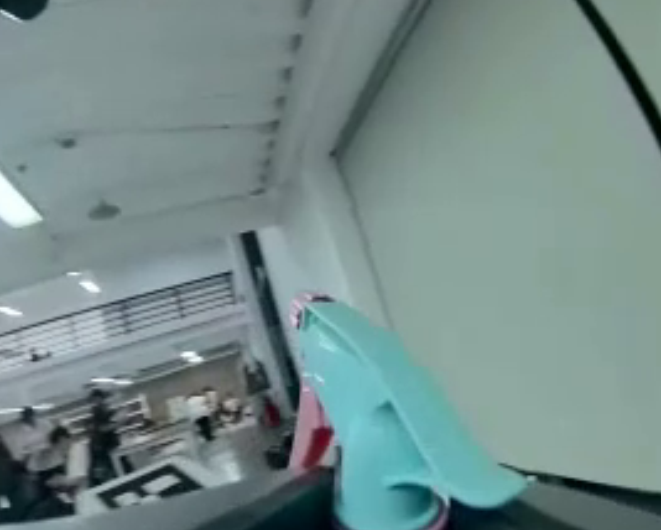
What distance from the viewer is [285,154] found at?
259.2 centimetres

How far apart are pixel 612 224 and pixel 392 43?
1.232 metres

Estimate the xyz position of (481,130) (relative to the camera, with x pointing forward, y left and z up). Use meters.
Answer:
(1.232, -0.529, 0.493)

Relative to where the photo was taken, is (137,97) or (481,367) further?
(137,97)

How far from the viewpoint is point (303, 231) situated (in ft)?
9.422

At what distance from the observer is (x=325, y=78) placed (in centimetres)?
180.7

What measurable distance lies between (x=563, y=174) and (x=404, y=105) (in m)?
0.873

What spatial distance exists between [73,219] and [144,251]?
25.24 inches

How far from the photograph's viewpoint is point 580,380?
104.3cm

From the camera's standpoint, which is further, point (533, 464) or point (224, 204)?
point (224, 204)

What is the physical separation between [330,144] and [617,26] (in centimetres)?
182.2

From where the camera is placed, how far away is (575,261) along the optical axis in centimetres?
98.9

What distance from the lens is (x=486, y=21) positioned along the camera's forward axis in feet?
3.506

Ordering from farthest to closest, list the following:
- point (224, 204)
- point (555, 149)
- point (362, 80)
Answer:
point (224, 204)
point (362, 80)
point (555, 149)

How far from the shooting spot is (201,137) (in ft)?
7.840

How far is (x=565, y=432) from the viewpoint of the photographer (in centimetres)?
113.9

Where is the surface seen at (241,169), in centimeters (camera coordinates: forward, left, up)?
(294.4, 71.3, 75.5)

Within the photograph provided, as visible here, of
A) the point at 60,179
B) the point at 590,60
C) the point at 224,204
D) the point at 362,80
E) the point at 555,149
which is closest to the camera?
the point at 590,60

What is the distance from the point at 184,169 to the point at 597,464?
2.965 m

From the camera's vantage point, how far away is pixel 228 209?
10.959 ft

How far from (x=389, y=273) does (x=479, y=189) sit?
0.918 metres

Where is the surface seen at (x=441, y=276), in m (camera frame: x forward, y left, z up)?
(1.671, -0.514, -0.049)

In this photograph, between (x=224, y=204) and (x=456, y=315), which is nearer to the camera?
(x=456, y=315)
